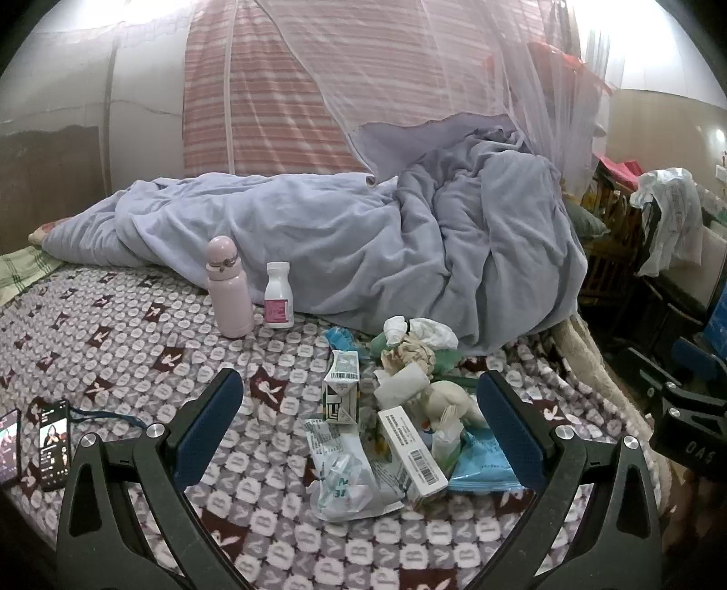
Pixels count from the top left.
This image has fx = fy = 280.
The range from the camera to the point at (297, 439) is 0.282 m.
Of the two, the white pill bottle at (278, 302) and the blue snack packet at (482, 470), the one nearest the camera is the blue snack packet.
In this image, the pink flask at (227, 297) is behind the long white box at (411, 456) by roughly 0.173 m.
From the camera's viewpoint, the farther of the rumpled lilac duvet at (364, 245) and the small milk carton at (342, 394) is the rumpled lilac duvet.
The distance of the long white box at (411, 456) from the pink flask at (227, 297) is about 0.334 m.
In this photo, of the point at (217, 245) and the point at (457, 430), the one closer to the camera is the point at (457, 430).
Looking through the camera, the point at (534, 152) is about 0.422 m away.
